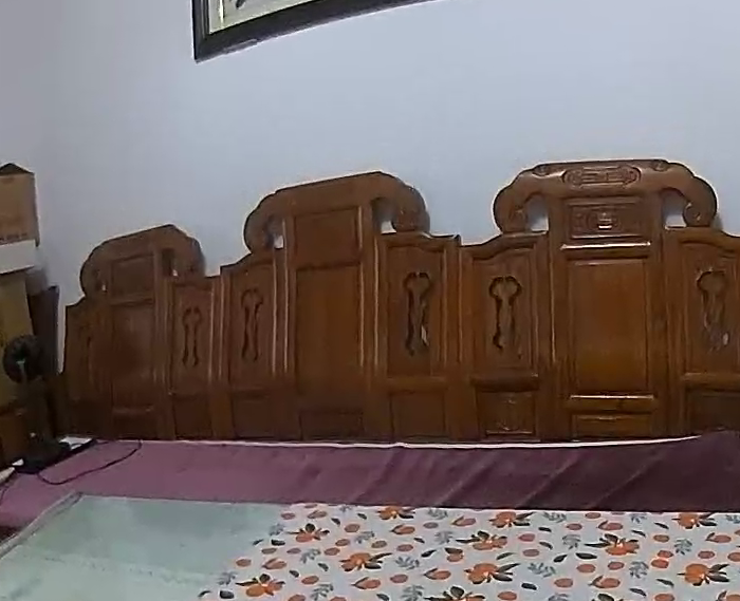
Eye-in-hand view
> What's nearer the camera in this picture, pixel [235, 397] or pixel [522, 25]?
pixel [522, 25]
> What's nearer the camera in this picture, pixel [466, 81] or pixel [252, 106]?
pixel [466, 81]
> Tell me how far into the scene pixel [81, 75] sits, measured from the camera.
about 2.11 m
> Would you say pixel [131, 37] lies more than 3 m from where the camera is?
no
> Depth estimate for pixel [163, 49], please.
about 1.96 m
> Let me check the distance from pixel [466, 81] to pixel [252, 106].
about 0.63 m
